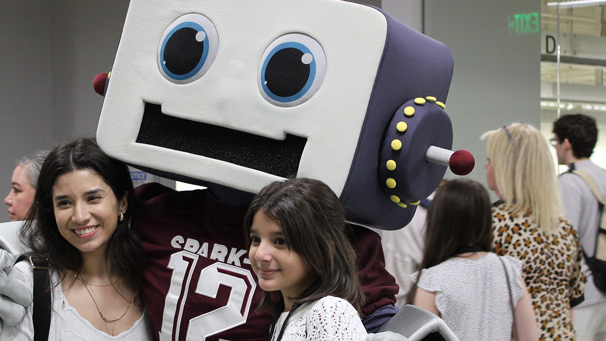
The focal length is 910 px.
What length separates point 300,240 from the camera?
151 centimetres

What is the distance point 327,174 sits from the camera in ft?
5.39

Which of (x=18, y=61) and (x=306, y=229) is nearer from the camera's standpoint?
(x=306, y=229)

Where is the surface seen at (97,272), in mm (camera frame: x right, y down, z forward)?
(-432, 213, 1891)

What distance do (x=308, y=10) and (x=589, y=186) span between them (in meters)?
3.20

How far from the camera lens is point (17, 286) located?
169cm

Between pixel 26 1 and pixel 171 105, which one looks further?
pixel 26 1

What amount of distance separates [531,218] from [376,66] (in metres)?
1.88

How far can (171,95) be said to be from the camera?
5.67ft

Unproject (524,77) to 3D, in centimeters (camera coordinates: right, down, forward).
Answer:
(114, -48, 487)

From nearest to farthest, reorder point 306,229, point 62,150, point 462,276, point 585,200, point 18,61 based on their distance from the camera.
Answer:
point 306,229, point 62,150, point 462,276, point 585,200, point 18,61

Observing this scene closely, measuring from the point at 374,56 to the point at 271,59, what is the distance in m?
0.19

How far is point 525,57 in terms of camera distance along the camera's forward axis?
486 centimetres

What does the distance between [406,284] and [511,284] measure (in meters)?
0.85

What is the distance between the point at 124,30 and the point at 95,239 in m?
0.42

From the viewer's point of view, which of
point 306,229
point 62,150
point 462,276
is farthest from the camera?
point 462,276

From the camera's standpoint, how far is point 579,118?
184 inches

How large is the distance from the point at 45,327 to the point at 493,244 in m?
1.89

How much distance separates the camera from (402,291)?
3.58 m

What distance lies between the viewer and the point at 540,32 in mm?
4845

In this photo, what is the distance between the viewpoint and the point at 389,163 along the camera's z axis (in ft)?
5.45

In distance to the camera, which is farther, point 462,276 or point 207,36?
point 462,276

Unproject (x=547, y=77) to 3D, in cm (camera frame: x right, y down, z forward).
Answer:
(125, -48, 483)
